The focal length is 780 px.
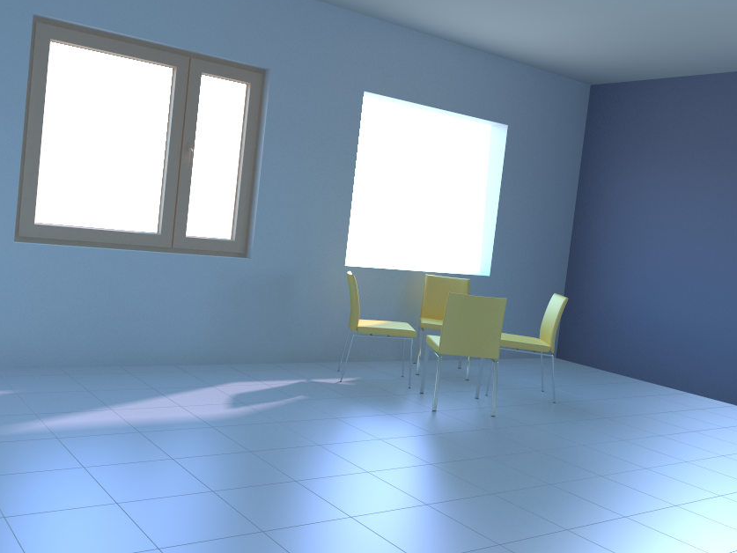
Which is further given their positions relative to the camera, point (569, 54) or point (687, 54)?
point (569, 54)

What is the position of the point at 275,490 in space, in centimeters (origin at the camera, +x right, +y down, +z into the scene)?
(-35, 81, 297)

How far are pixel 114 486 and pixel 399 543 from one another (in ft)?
3.45

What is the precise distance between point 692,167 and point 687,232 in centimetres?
51

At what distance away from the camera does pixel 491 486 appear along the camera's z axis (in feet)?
10.8

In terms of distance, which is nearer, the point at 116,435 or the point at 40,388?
the point at 116,435

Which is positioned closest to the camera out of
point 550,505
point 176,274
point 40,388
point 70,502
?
point 70,502

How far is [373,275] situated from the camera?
585 cm

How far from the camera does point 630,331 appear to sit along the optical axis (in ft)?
21.5

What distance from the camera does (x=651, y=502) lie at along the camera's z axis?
10.8 feet

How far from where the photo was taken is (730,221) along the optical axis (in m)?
5.89

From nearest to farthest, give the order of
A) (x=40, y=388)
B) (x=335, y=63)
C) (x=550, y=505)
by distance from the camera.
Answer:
(x=550, y=505)
(x=40, y=388)
(x=335, y=63)

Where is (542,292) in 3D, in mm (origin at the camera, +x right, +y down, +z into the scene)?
(1561, 146, 6971)

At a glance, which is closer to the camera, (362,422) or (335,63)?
(362,422)

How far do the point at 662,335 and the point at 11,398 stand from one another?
481 cm

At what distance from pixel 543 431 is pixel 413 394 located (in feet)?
2.99

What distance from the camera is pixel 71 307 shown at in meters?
4.59

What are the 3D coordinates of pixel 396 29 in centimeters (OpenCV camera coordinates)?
(21, -181, 570)

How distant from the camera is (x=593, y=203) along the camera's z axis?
22.7 feet

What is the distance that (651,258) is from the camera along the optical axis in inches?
253

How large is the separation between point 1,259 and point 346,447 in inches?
88.3

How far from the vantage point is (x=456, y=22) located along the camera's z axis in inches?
214

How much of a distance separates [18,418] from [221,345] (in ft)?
5.86
